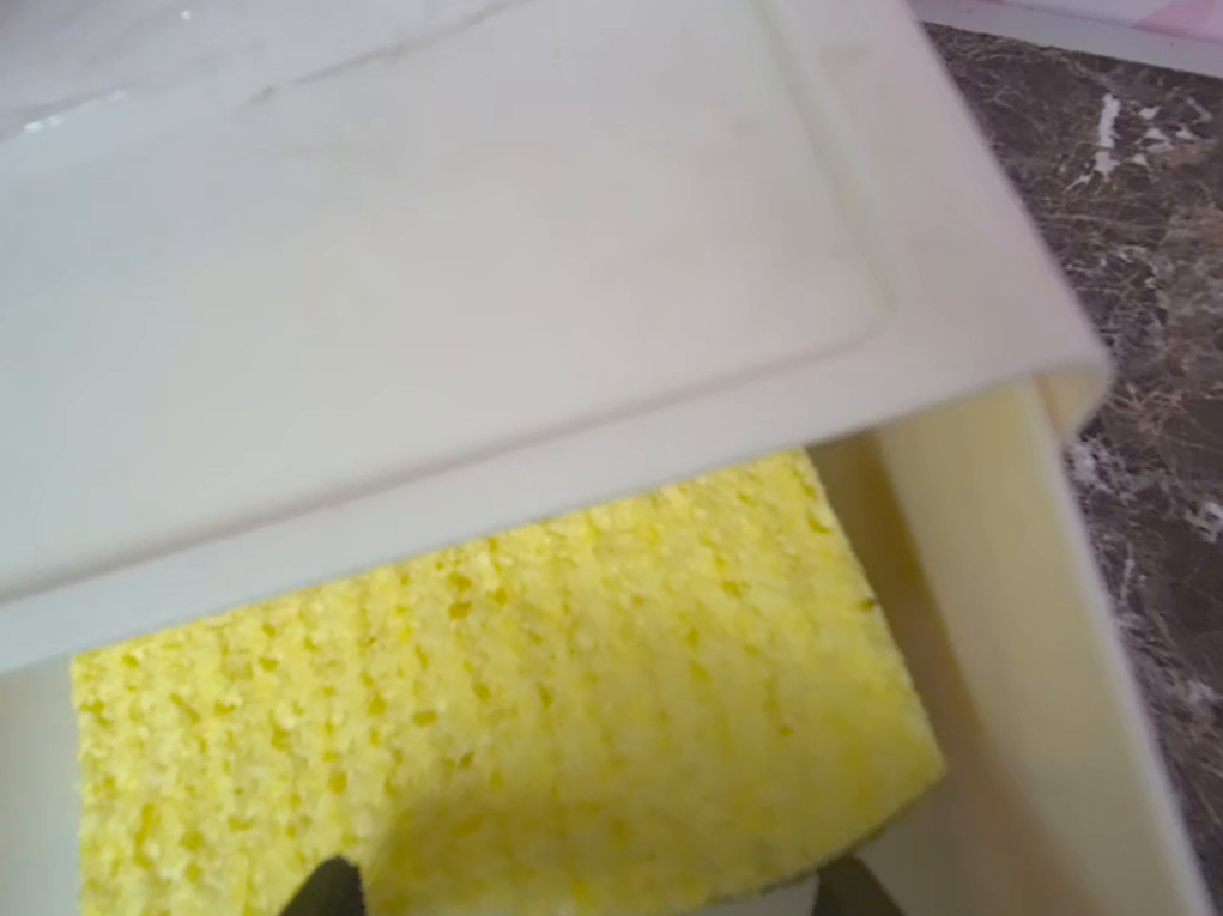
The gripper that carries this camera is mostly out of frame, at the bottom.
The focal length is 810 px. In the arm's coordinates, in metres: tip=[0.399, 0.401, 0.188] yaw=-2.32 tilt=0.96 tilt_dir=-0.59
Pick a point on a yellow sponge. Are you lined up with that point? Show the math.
Yellow sponge: at (593, 716)
Where the gripper would land, going straight down: (585, 901)
Offset right in the image: about 0.001 m
Offset up in the image: about 0.019 m
Image right, in the arm's axes = (cos(yaw), sin(yaw)) = (cos(-2.32), sin(-2.32)) = (-0.681, -0.732)
Image up, in the arm's axes = (-sin(yaw), cos(yaw)) = (0.732, -0.681)
Move = offset right * image right + offset up * image up = 0.001 * (-0.681, -0.732) + 0.019 * (0.732, -0.681) = (0.013, -0.014) m
Target = tip + move = (0.399, 0.401) + (0.013, -0.014) = (0.412, 0.387) m
Distance to move = sqrt(0.013^2 + (-0.014)^2) = 0.019 m
Lined up (within 0.02 m)? 0.019 < 0.02, so yes
